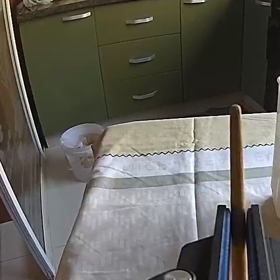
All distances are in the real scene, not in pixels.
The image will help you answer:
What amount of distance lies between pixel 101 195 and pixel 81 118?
1.478m

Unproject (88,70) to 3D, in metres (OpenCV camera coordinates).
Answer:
(-0.290, -0.364, 1.721)

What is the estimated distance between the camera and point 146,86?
1858 millimetres

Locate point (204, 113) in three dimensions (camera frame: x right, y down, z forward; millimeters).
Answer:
(390, -160, 1934)

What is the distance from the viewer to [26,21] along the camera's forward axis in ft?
4.904

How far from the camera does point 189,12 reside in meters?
1.674

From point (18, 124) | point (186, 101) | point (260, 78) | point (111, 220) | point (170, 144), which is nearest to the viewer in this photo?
point (111, 220)

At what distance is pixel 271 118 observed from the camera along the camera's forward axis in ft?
1.733

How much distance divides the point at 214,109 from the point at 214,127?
4.907ft

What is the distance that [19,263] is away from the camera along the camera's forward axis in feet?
3.995

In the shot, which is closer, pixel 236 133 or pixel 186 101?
pixel 236 133

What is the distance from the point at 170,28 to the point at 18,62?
82.9cm

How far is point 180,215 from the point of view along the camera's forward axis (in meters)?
0.373

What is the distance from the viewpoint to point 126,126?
0.565 metres

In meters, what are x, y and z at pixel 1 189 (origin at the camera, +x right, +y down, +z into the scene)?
(-0.416, 0.140, 0.888)

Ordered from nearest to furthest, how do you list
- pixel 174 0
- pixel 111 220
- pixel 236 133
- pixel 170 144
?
pixel 236 133 → pixel 111 220 → pixel 170 144 → pixel 174 0

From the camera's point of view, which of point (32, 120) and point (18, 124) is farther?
point (32, 120)

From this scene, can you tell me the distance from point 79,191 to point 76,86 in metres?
0.574

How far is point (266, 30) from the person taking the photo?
1561mm

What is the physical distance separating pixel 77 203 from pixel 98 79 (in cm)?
68.1

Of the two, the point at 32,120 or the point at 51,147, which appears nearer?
the point at 32,120

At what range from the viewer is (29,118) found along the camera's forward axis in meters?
1.657

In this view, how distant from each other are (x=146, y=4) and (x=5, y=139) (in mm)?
1003
